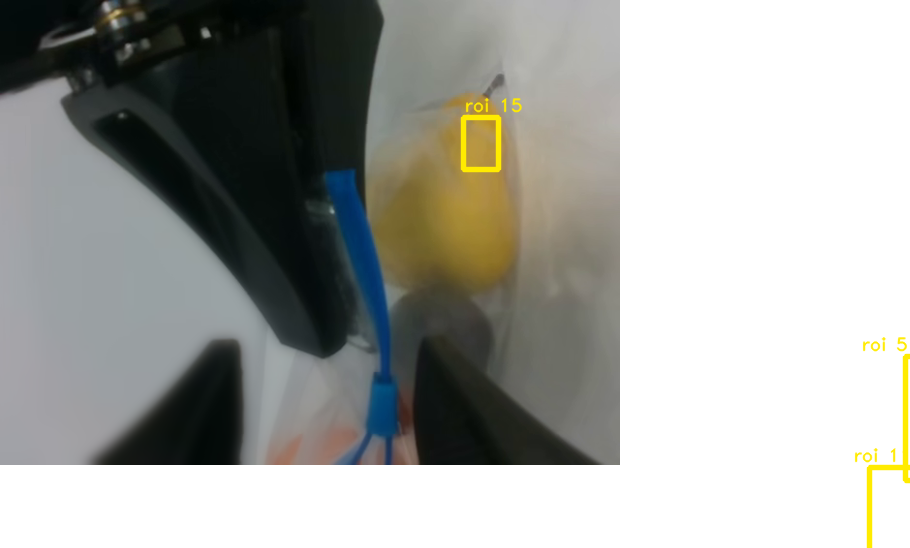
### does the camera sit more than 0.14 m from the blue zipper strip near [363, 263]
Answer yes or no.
no

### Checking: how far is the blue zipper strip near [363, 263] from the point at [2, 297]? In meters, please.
About 0.359 m, straight-line.

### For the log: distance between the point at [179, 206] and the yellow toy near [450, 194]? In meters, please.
Just about 0.109 m.

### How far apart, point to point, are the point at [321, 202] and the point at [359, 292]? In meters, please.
The distance is about 0.018 m.

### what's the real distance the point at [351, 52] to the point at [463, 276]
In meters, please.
They're about 0.118 m apart.

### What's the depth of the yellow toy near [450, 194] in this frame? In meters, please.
Its depth is about 0.184 m.

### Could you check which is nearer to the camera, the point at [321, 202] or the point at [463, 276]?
That would be the point at [321, 202].

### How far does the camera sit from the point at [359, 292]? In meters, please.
Around 0.101 m.

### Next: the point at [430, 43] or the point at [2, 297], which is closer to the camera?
The point at [430, 43] is closer.

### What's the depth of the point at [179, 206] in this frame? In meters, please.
Depth: 0.097 m.

